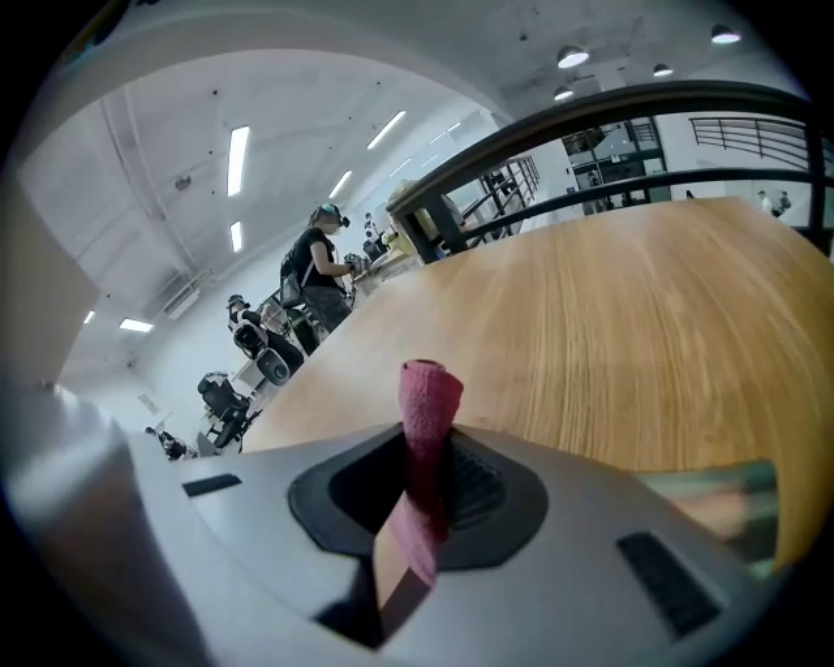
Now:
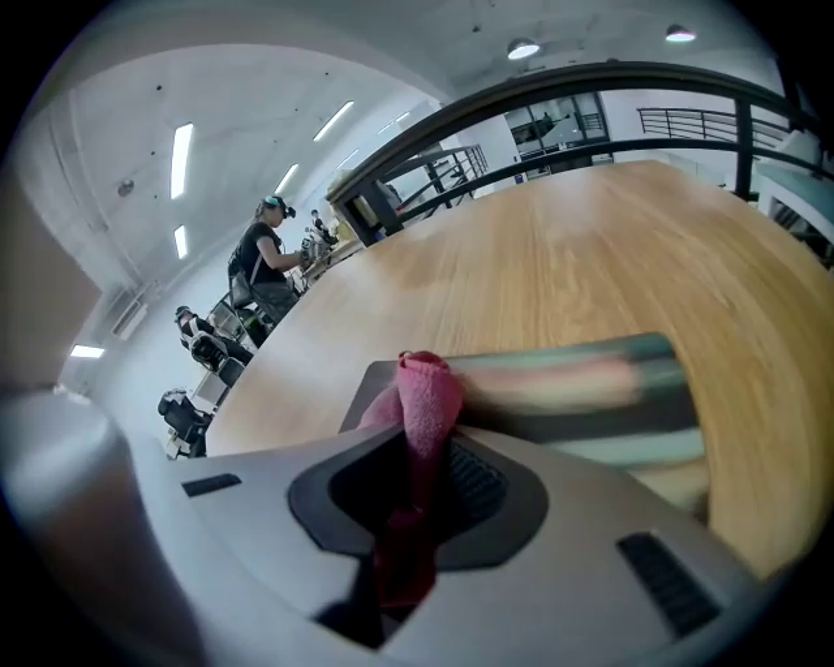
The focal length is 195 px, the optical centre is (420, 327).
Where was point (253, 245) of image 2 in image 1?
[306, 249]
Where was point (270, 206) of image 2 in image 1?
[326, 213]
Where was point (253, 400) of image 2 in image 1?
[300, 424]
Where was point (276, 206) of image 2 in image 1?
[332, 214]
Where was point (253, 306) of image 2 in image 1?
[302, 307]
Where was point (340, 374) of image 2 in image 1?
hidden
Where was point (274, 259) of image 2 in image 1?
[325, 267]
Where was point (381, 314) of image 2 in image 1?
[463, 367]
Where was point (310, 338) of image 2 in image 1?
[369, 369]
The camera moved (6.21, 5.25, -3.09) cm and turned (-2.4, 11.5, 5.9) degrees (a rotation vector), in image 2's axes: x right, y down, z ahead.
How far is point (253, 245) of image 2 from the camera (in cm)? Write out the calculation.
In image 1: (306, 249)
Lens distortion: too large to triangulate
Depth ≈ 103.6 cm
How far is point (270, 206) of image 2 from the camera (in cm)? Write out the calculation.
In image 1: (326, 213)
Lens distortion: too large to triangulate
Depth ≈ 112.0 cm
